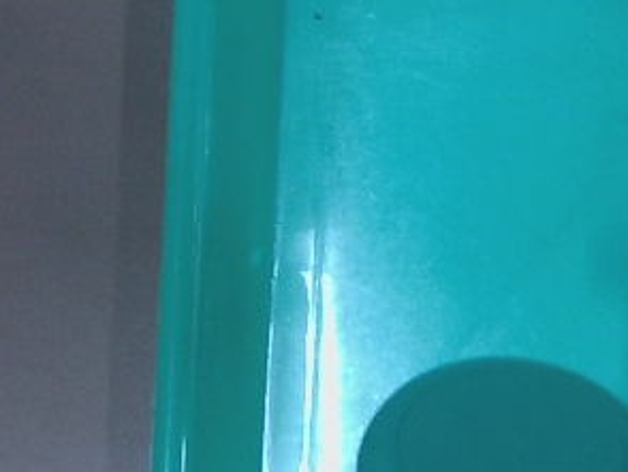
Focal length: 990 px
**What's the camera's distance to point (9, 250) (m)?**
It's roughly 0.29 m from the lens.

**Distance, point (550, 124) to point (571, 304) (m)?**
Looks like 0.05 m.

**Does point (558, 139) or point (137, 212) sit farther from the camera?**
Point (137, 212), it's more distant.

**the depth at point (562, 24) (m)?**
It's about 0.24 m away.

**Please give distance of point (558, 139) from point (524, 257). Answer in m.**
About 0.03 m, straight-line.

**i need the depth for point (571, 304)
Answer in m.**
It's roughly 0.25 m from the lens.

